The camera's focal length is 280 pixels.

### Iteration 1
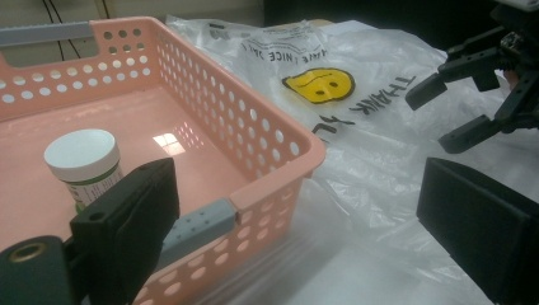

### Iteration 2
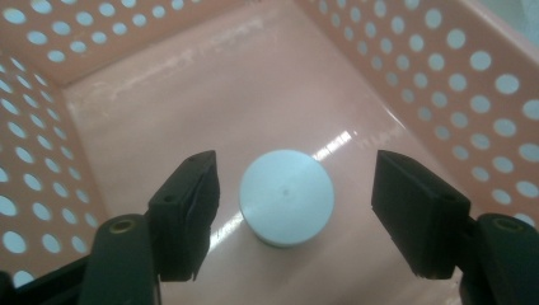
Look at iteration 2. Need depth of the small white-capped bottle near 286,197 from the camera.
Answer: 116mm.
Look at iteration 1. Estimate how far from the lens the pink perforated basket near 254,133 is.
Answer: 210mm.
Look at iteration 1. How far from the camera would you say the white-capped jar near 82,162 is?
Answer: 169mm.
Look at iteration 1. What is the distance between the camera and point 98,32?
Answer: 296mm.
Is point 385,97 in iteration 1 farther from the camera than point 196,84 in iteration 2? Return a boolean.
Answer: True
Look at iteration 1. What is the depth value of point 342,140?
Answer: 299mm.
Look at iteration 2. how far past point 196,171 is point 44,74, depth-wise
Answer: 104mm.
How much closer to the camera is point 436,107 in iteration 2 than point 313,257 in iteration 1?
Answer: 37mm.
